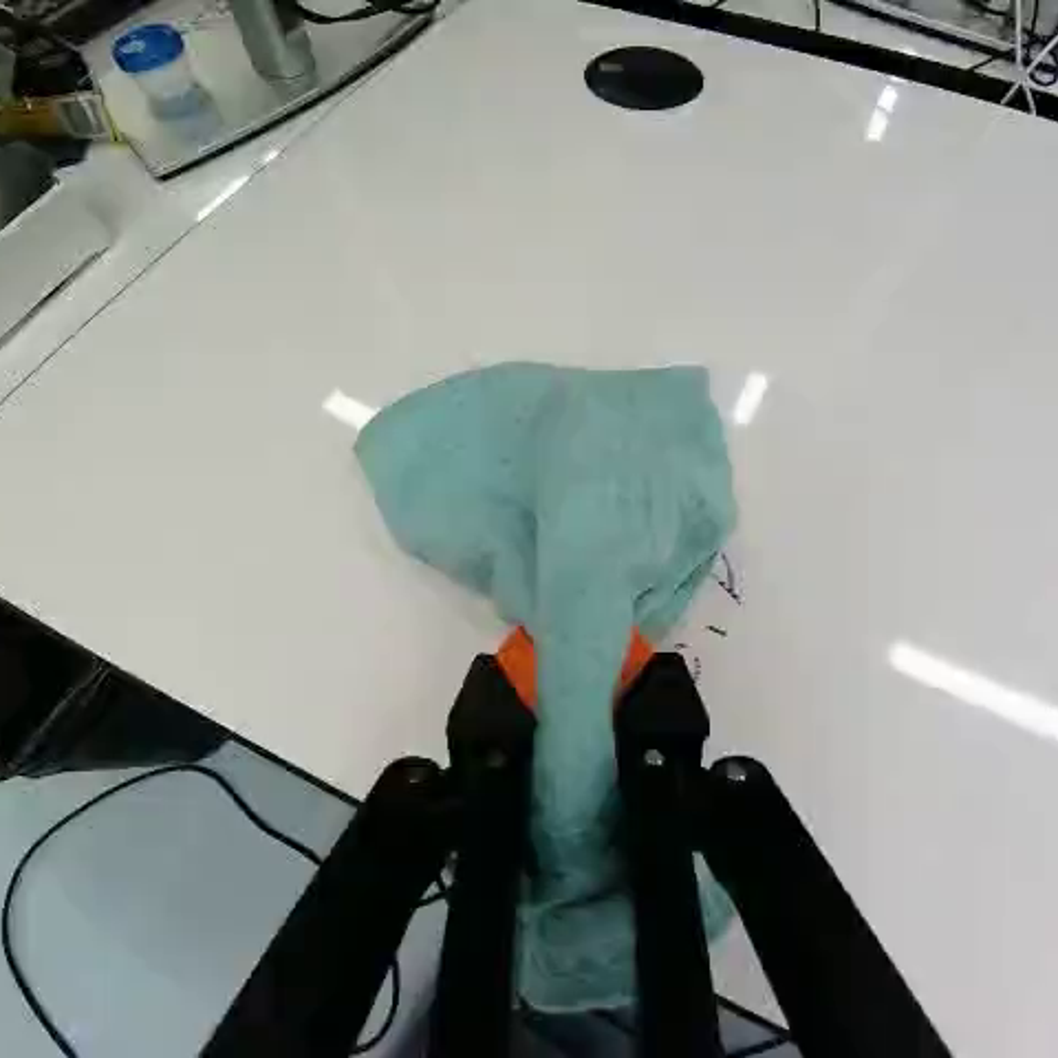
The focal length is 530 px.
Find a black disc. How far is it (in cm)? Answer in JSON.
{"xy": [640, 78], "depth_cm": 38.7}
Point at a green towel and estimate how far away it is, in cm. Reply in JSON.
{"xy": [565, 477], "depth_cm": 16.0}
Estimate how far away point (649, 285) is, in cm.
29.9
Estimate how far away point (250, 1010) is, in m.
0.080
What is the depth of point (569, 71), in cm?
39.3
